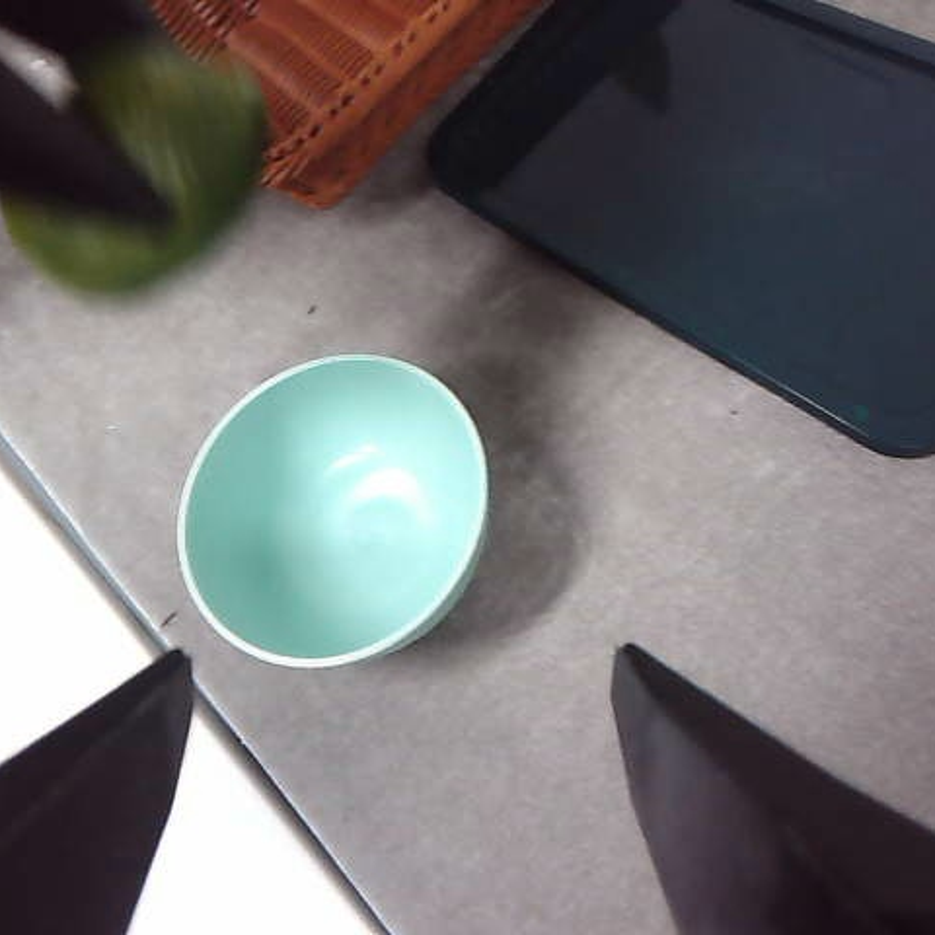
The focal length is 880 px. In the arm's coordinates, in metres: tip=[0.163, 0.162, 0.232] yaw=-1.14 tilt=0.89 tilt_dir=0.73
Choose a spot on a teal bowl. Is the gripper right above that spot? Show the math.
Teal bowl: at (332, 515)
Spot straight below the gripper: (606, 812)
Error right in the image ≈ -0.100 m
Error up in the image ≈ 0.115 m
Image right, in the arm's axes = (cos(yaw), sin(yaw)) = (cos(-1.14), sin(-1.14)) = (0.418, -0.909)
Image up, in the arm's axes = (-sin(yaw), cos(yaw)) = (0.909, 0.418)
Move = error right × image right + error up × image up = -0.100 × (0.418, -0.909) + 0.115 × (0.909, 0.418) = (0.063, 0.139) m
Target = tip + move = (0.163, 0.162) + (0.063, 0.139) = (0.226, 0.301) m
Length of the move = √(0.063² + 0.139²) = 0.153 m
Lined up (within 0.02 m)? 0.153 ≥ 0.02, so no
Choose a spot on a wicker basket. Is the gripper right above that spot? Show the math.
Wicker basket: at (332, 106)
Spot straight below the gripper: (606, 812)
Error right in the image ≈ -0.078 m
Error up in the image ≈ 0.275 m
Image right, in the arm's axes = (cos(yaw), sin(yaw)) = (cos(-1.14), sin(-1.14)) = (0.418, -0.909)
Image up, in the arm's axes = (-sin(yaw), cos(yaw)) = (0.909, 0.418)
Move = error right × image right + error up × image up = -0.078 × (0.418, -0.909) + 0.275 × (0.909, 0.418) = (0.217, 0.186) m
Target = tip + move = (0.163, 0.162) + (0.217, 0.186) = (0.380, 0.348) m
Length of the move = √(0.217² + 0.186²) = 0.286 m
Lined up (within 0.02 m)? 0.286 ≥ 0.02, so no
